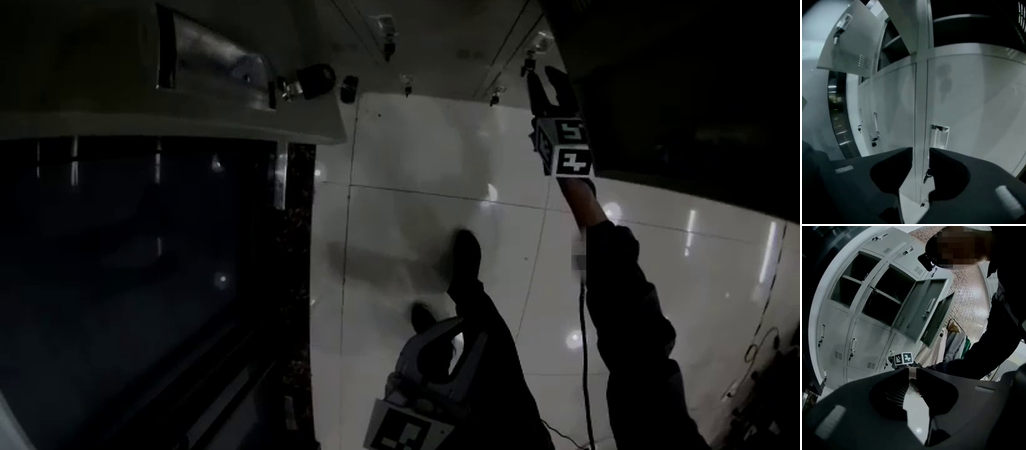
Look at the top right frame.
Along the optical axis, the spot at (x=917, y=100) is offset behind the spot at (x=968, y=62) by 3.0 inches.
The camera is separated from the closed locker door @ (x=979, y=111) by 3.5 inches.
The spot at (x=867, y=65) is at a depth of 10.7 inches.
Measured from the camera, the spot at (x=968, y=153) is 4.2 inches away.
